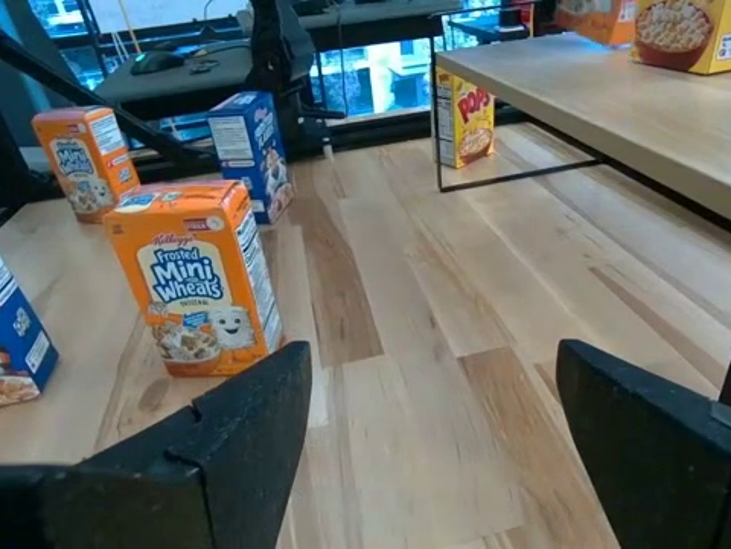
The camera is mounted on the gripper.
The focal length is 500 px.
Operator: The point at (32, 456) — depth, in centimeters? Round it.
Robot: 30 cm.
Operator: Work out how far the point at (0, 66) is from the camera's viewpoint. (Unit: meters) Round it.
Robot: The depth is 0.69 m.
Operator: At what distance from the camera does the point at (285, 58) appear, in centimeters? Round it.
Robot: It's 63 cm away.
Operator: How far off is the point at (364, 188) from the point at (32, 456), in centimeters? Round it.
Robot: Roughly 41 cm.
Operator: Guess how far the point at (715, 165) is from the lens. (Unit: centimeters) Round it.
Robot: About 18 cm from the camera.
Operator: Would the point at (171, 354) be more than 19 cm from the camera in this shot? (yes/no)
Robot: Yes.
